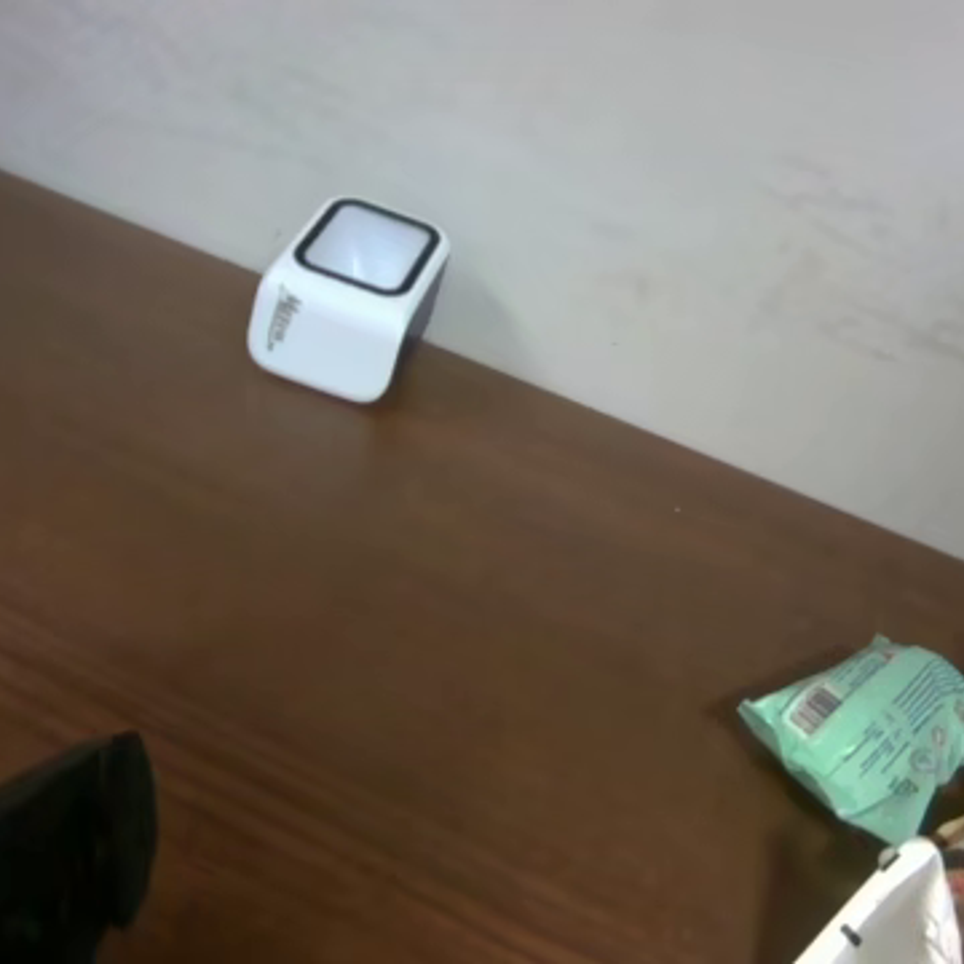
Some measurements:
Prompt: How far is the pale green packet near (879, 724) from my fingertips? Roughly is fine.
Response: Looks like 31 cm.

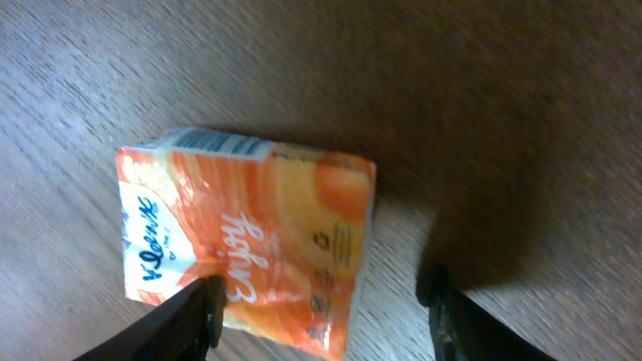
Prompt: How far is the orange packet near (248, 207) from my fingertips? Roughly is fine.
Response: Looks like 3 cm.

